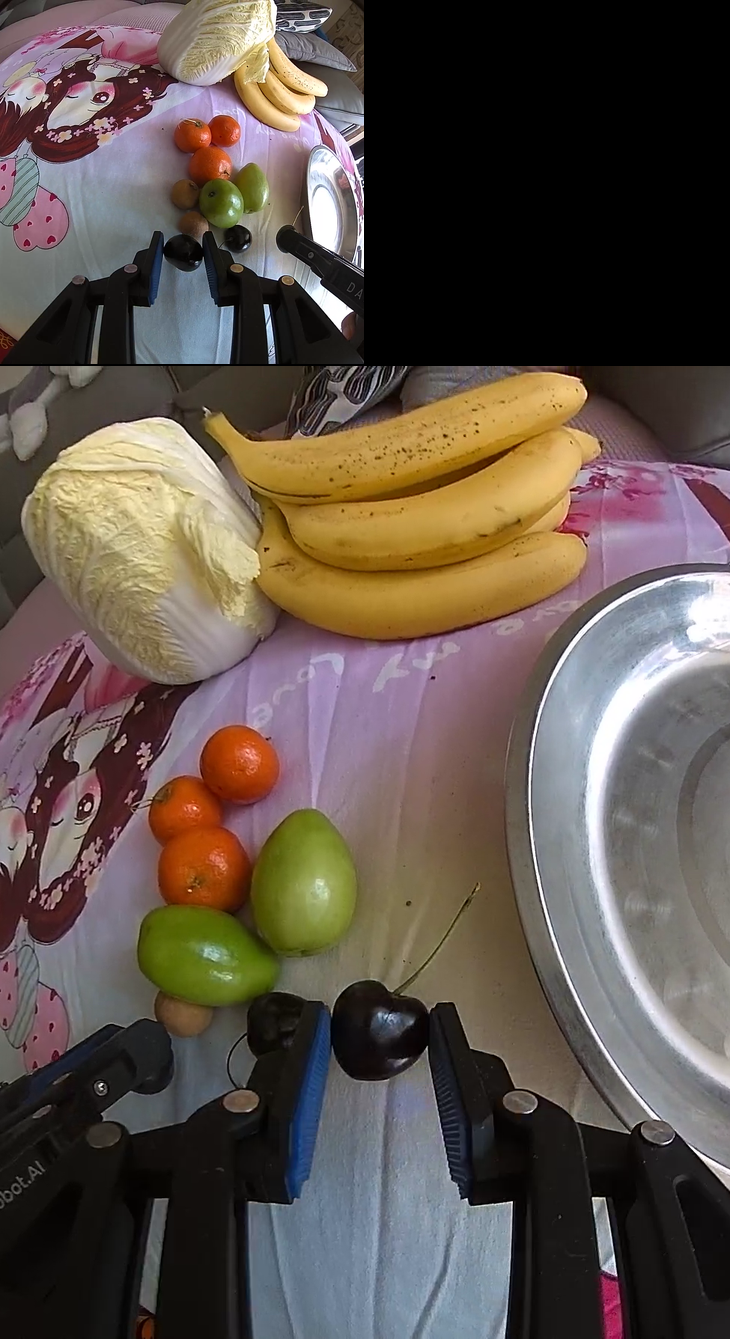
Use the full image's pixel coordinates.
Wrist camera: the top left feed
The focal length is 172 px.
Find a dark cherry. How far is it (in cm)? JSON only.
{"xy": [183, 256], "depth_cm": 10.8}
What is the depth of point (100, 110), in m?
0.16
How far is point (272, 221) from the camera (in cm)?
17.6
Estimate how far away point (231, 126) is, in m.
0.16
